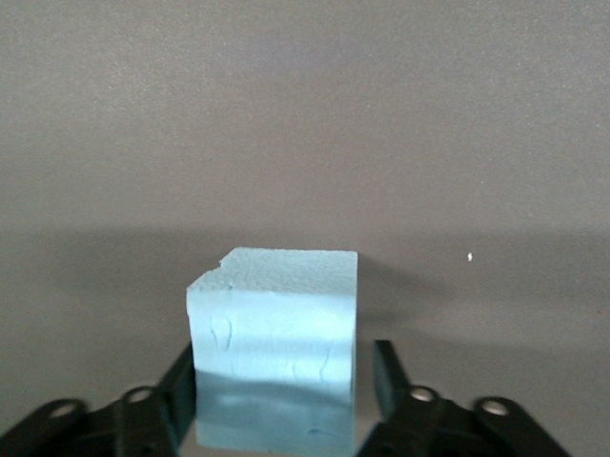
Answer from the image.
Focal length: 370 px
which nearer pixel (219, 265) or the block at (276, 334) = block at (276, 334)
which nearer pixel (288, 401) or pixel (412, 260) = pixel (288, 401)
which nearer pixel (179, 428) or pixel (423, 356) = pixel (179, 428)
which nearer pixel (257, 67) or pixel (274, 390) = pixel (274, 390)
